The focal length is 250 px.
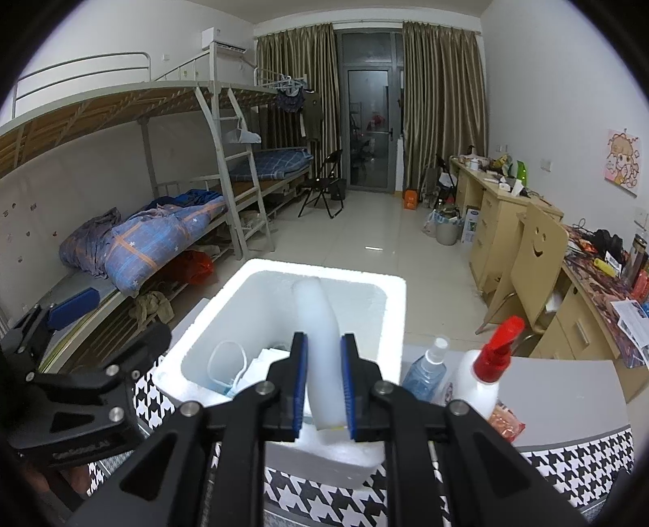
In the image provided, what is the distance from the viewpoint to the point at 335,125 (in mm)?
3029

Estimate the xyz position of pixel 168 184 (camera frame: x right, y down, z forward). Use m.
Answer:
(-1.419, -0.837, 1.829)

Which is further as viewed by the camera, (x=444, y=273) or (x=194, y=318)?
(x=444, y=273)

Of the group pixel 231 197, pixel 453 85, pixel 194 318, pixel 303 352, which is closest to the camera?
pixel 303 352

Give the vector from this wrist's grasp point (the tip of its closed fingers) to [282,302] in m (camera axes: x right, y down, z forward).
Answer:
(-0.048, -0.007, 0.144)

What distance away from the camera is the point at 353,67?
259.7 centimetres

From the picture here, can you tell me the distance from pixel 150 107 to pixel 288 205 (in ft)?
7.01

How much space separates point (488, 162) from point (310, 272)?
110.08 inches

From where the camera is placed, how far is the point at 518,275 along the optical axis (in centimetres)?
89.8

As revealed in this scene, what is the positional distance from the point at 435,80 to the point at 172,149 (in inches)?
128.81

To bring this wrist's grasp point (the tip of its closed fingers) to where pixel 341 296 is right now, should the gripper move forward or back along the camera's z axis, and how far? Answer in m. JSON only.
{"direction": "forward", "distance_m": 0.119}

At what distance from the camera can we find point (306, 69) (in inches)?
102.70

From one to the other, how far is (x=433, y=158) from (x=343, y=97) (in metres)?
1.53

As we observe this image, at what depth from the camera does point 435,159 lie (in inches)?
111.96

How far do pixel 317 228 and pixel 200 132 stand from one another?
182.5 cm

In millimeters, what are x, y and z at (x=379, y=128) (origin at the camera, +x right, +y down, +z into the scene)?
(780, -2113, 3045)

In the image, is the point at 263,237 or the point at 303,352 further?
the point at 263,237

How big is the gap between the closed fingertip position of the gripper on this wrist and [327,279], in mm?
120

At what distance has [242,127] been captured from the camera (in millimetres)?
1548

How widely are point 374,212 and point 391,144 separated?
1.19 metres

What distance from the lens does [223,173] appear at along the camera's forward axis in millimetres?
1446

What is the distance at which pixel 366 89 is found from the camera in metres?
2.77

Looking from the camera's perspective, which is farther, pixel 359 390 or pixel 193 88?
pixel 193 88

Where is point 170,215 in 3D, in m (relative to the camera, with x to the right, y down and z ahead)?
(-0.876, -0.346, 1.183)

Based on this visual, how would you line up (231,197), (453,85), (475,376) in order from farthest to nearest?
(453,85) → (231,197) → (475,376)

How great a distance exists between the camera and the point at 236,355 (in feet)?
0.76

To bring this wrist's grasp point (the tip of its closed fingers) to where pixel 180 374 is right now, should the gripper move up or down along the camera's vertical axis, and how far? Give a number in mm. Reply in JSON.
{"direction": "down", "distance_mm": 35}
